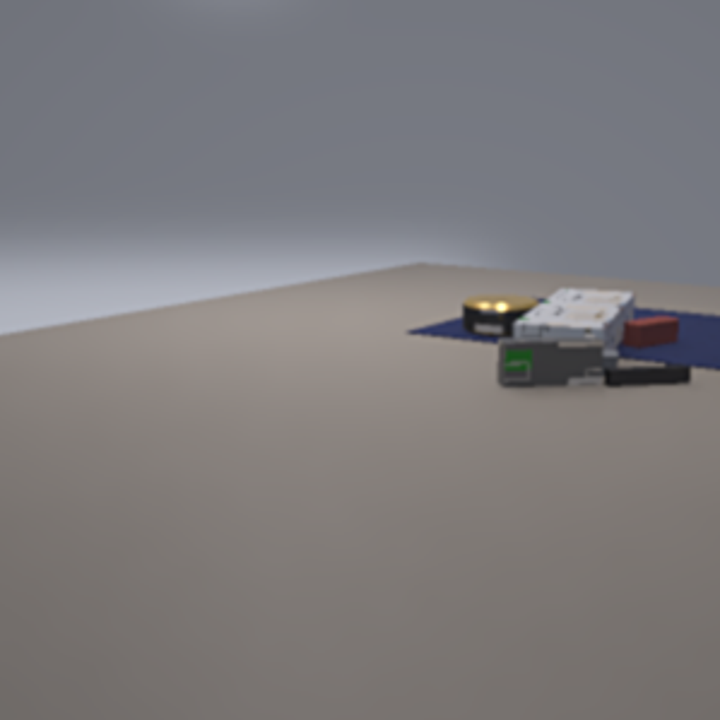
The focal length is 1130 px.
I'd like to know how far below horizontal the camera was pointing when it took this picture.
roughly 11 deg
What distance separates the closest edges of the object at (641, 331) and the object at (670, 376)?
roughly 145 mm
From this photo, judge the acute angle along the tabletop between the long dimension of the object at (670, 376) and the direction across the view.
roughly 11 deg
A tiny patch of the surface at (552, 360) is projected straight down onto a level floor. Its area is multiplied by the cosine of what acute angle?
roughly 90 deg
